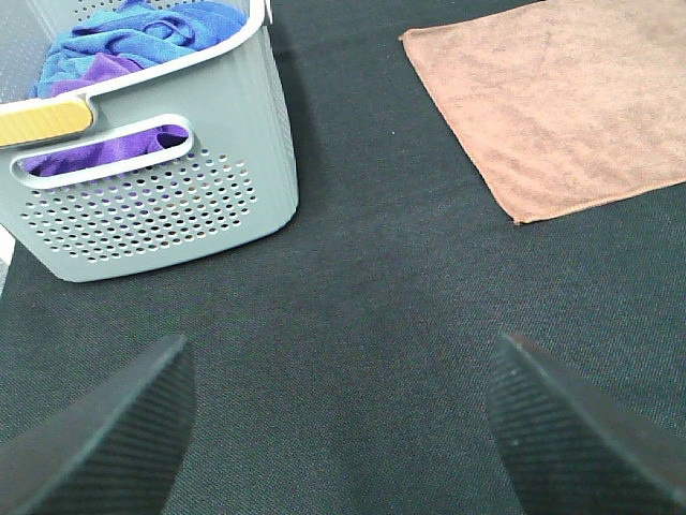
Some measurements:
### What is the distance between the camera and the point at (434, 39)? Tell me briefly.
It's about 65.5 cm away.

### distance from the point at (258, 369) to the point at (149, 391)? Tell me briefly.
It's about 31.4 cm.

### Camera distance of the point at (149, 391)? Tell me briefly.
Somewhere near 9.3 cm.

